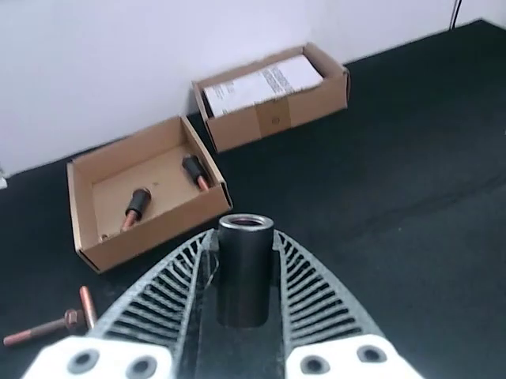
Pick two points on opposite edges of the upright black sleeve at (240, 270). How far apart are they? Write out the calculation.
Physical size: about 1.9 cm
Edge pixels: (219, 269), (272, 272)
Size in pixels = sqrt((272 - 219)^2 + (272 - 269)^2) = 53 px
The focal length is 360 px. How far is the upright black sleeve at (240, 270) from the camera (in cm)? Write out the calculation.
Distance = focal length * physical size / size in pixels = 360 * 1.9 / 53 = 12.9 cm
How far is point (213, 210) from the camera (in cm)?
38.2
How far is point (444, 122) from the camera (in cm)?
42.0
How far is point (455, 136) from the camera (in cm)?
40.0
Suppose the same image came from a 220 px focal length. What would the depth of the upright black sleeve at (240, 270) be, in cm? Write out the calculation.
Distance = focal length * physical size / size in pixels = 220 * 1.9 / 53 = 7.9 cm
